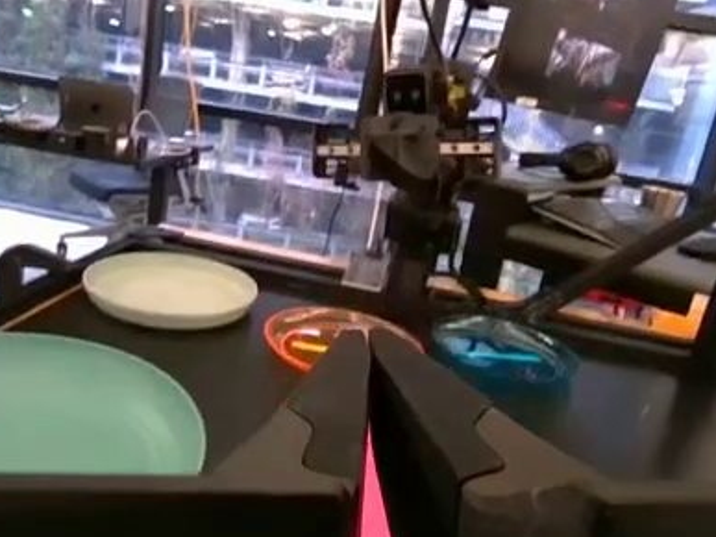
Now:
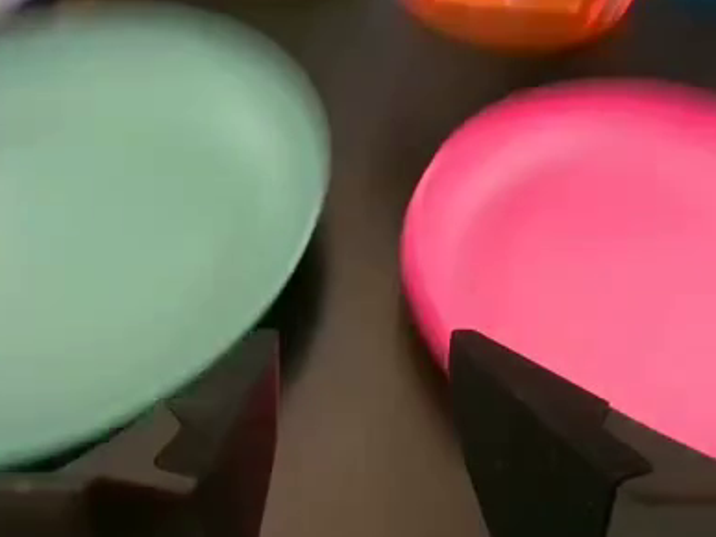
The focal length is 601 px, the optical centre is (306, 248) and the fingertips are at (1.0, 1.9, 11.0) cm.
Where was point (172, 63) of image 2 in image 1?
[84, 368]
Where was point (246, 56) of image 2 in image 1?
[147, 367]
